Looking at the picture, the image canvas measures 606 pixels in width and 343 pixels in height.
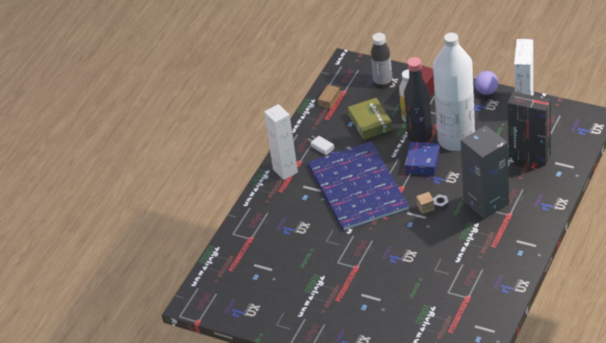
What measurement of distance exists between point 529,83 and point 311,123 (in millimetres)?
536

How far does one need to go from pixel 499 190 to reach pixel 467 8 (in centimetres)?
187.8

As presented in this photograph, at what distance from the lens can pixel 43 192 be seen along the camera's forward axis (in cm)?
514.6

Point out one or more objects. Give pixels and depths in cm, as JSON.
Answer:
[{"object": "bottle", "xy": [453, 93], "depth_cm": 385.7}]

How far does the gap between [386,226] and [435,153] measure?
23.0 cm

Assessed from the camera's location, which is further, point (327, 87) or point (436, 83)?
point (327, 87)

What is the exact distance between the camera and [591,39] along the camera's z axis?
5.40 meters

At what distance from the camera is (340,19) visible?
5.60m

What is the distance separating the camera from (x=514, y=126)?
3.87 metres

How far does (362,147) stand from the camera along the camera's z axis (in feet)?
13.14

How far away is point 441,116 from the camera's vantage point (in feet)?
12.88

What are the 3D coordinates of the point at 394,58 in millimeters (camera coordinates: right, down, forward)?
(294, -363, 5429)

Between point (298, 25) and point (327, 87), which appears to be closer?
point (327, 87)

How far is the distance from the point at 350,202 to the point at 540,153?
0.45 meters

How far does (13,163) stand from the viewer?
525.4 centimetres

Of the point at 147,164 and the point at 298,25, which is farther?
the point at 298,25

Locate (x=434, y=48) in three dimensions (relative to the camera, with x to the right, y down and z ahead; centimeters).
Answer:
(42.3, -39.4, 544.2)

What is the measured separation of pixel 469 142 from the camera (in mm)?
3717
